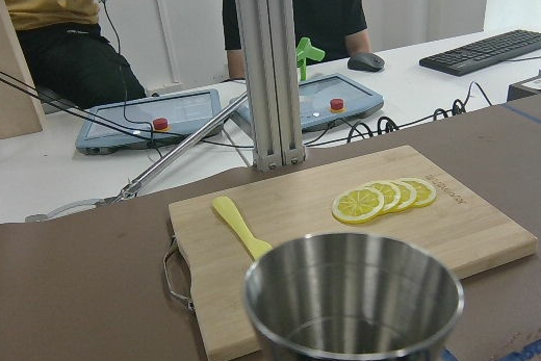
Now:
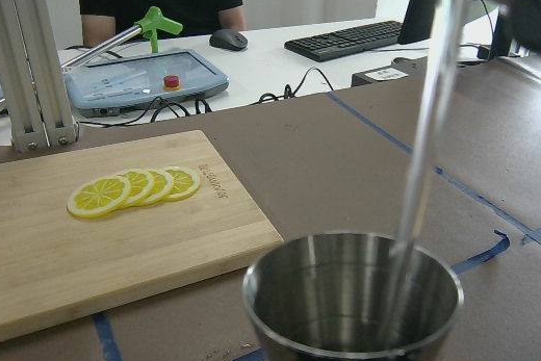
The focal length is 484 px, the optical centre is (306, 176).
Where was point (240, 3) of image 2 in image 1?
[365, 27]
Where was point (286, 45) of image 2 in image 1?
[421, 62]
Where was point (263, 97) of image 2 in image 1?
[436, 112]
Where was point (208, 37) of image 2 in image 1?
[346, 61]
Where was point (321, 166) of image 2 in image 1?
[532, 173]
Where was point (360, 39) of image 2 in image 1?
[493, 50]
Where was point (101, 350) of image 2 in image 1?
hidden
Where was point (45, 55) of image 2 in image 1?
[289, 88]
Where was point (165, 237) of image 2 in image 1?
[431, 238]
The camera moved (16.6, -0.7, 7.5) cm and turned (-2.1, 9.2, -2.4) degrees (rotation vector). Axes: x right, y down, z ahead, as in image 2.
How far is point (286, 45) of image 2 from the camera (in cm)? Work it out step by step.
Same point in image 1: (421, 62)
Lens distortion: small
Corrected for the turn = (421, 62) rotated by (2.1, -9.2, 2.4) degrees = (347, 49)
Parallax in x = 347 − 286 = 61 px
Pixels from centre = 347 − 306 = 41 px
Depth = (focal length × move right − pixels from centre × move ahead) ÷ parallax = (484 × 16.6 − 41 × 7.5) ÷ 61 = (8034.4 − 307.5) ÷ 61 = 7726.9 ÷ 61 = 126.7 cm
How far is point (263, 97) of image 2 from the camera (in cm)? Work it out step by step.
Same point in image 1: (436, 112)
Lens distortion: small
Corrected for the turn = (436, 112) rotated by (2.1, -9.2, 2.4) degrees = (359, 100)
Parallax in x = 359 − 263 = 96 px
Pixels from centre = 359 − 306 = 53 px
Depth = (focal length × move right − pixels from centre × move ahead) ÷ parallax = (484 × 16.6 − 53 × 7.5) ÷ 96 = (8034.4 − 397.5) ÷ 96 = 7636.9 ÷ 96 = 79.6 cm
